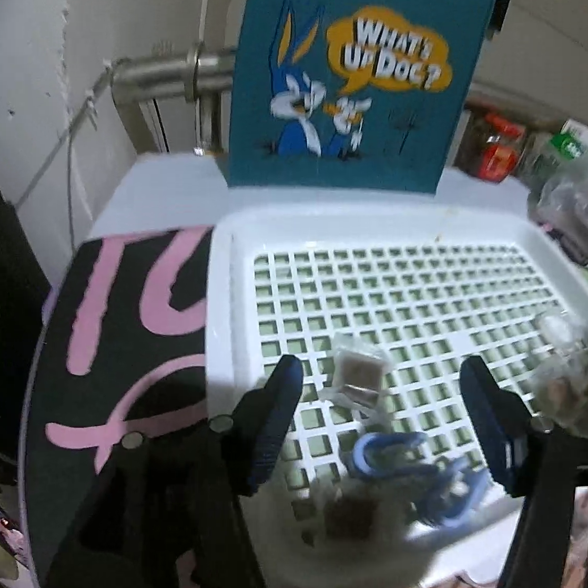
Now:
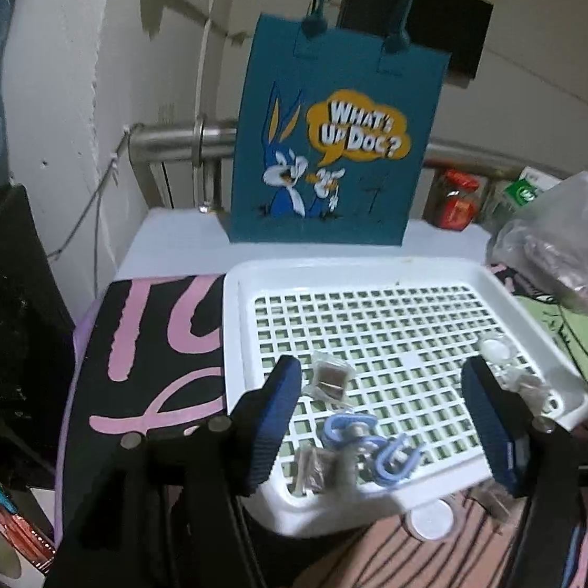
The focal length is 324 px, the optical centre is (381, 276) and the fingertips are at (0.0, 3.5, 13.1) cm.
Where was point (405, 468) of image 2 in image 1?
[466, 504]
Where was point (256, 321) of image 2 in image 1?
[256, 288]
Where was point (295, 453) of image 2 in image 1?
[311, 486]
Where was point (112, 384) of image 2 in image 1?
[72, 379]
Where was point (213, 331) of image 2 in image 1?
[197, 304]
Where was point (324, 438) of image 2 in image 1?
[351, 465]
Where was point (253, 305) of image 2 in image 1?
[252, 266]
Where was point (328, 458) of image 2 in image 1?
[358, 496]
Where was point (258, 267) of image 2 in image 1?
[258, 216]
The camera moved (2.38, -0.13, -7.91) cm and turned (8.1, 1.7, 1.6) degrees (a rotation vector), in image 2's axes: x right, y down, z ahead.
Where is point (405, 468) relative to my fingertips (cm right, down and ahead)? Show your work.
Same point in image 1: (466, 504)
Lens distortion: too large to triangulate
Depth by eye: about 18.3 cm
Right of the camera: about 1.6 cm
Down from the camera: about 12.4 cm
From the fingertips = (right, down, depth) - fingertips = (1.6, 12.4, 18.3) - (0.0, 3.5, 13.1) = (1.6, 8.9, 5.2) cm
Between the fingers? no
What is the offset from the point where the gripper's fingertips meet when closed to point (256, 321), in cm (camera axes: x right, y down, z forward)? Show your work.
Same point in image 1: (256, 288)
Lens distortion: too large to triangulate
Depth by eye: about 28.5 cm
Right of the camera: about -11.7 cm
Down from the camera: about 4.2 cm
From the fingertips = (right, down, depth) - fingertips = (-11.7, 4.2, 28.5) - (0.0, 3.5, 13.1) = (-11.7, 0.7, 15.4) cm
Between the fingers? no
